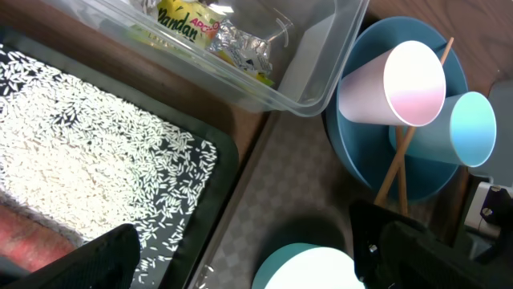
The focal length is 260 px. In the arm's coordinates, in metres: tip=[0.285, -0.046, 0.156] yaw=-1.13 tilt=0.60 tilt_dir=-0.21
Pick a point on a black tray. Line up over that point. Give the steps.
Black tray: pixel (205, 216)
Spot straight below the gripper: (191, 182)
Error right in the picture ≈ 0.013 m
Error up in the picture ≈ -0.033 m
Picture right, in the arm's axes = (cos(yaw), sin(yaw)) = (cos(-1.13), sin(-1.13)) = (0.427, -0.904)
Picture up, in the arm's axes = (-sin(yaw), cos(yaw)) = (0.904, 0.427)
Move = error right × picture right + error up × picture up = 0.013 × (0.427, -0.904) + (-0.033) × (0.904, 0.427) = (-0.024, -0.026) m
New position = tip + move = (0.285, -0.046) + (-0.024, -0.026) = (0.261, -0.072) m
Length of the move = √((-0.024)² + (-0.026)²) = 0.035 m
Already lined up (within 0.02 m)? 0.035 ≥ 0.02, so no
